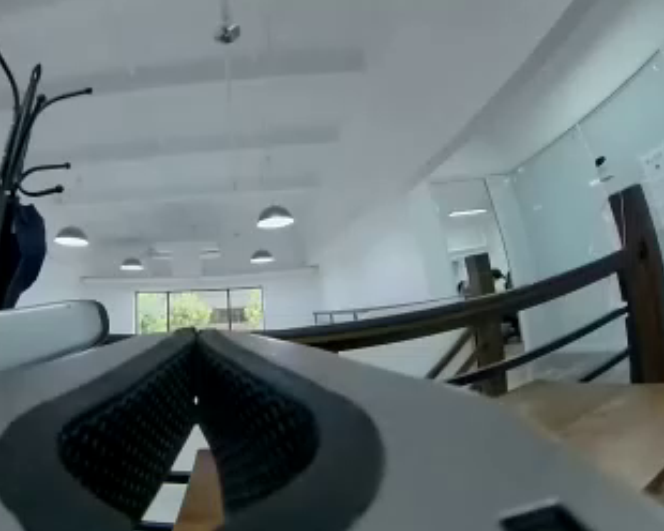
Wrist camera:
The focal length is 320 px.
Pixel (307, 5) vs pixel (243, 174): is the first one nearer the camera?
1: Yes 2: No
1
Give me the range from the camera to pixel (46, 138).
1: 11.4 feet 2: 7.8 feet 3: 5.4 feet 4: 16.5 feet
1
Where along the depth axis is pixel (80, 26), counting from the camera?
1: 6.8 feet 2: 9.6 feet
1
hey which is further back, pixel (397, 54) or pixel (367, 69)
1: pixel (367, 69) 2: pixel (397, 54)
1
